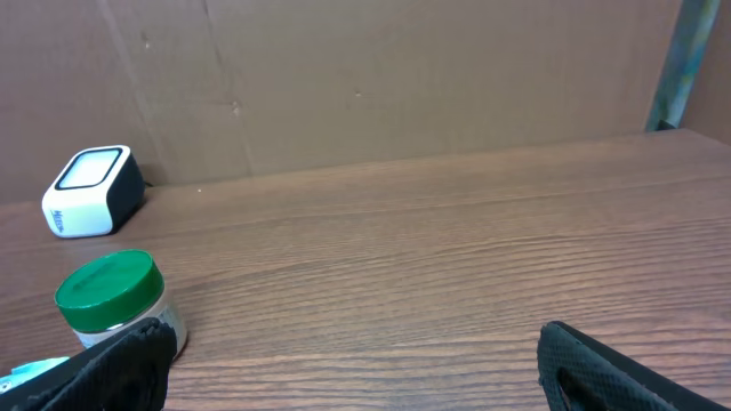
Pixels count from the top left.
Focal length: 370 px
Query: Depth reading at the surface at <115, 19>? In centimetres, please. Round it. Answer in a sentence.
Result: Along the camera's viewing axis, the surface at <115, 19> is 51 cm out.
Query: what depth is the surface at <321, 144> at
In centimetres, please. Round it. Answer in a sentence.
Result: The surface at <321, 144> appears at a camera distance of 61 cm.
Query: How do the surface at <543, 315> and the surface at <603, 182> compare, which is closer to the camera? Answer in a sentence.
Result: Comparing the surface at <543, 315> and the surface at <603, 182>, the smaller distance from the camera belongs to the surface at <543, 315>.
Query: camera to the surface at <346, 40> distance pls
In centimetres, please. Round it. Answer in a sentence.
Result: From the lens, the surface at <346, 40> is about 54 cm away.
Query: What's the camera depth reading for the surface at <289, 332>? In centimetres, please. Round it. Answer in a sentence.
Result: The distance from the camera to the surface at <289, 332> is 32 cm.
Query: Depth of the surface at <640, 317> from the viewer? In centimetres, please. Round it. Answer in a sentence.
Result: The surface at <640, 317> is at a depth of 29 cm.
